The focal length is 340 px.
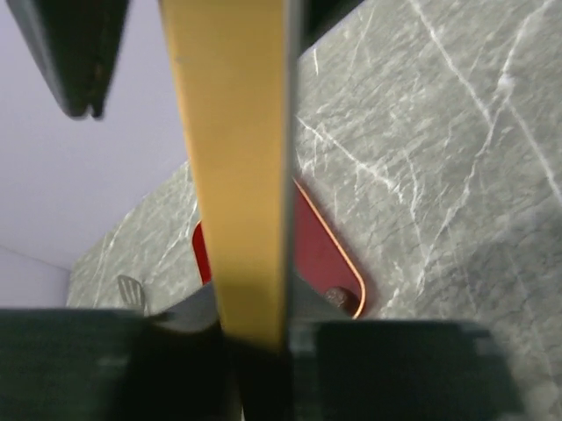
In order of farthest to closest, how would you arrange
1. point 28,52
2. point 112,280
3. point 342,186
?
point 112,280 > point 28,52 > point 342,186

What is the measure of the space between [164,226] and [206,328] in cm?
52.3

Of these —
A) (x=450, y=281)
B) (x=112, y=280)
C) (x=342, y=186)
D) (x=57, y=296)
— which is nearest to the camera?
(x=450, y=281)

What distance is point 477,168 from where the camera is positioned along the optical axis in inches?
11.86

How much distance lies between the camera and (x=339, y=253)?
342 mm

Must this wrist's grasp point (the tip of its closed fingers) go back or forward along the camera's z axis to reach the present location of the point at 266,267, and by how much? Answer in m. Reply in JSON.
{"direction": "back", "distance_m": 0.090}

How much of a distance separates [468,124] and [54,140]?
0.564m

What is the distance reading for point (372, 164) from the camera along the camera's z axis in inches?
14.54

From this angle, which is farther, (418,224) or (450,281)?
(418,224)

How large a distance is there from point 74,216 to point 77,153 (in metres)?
0.144

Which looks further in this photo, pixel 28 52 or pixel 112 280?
pixel 112 280

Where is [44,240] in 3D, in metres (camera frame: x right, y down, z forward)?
(-0.454, 0.054, 0.655)

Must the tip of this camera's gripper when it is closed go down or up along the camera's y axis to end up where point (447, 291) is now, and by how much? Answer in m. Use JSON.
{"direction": "down", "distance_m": 0.046}

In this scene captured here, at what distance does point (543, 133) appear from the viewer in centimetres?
28.2

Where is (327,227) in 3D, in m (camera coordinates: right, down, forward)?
(0.049, 0.015, 0.348)

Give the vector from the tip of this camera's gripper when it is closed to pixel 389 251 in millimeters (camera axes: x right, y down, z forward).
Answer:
(107, 18, 167)

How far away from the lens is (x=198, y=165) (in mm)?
49

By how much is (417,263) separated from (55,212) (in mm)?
617

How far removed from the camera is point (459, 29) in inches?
14.95

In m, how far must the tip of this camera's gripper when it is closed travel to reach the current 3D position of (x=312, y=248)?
0.221

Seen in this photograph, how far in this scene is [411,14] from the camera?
43.5cm

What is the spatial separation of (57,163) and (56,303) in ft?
0.926

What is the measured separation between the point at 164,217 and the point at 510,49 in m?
0.507

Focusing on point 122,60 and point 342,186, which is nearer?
point 342,186

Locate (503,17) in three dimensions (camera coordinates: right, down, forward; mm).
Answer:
(232, -202, 352)

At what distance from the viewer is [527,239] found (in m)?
0.256

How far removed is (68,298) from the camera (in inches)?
25.50
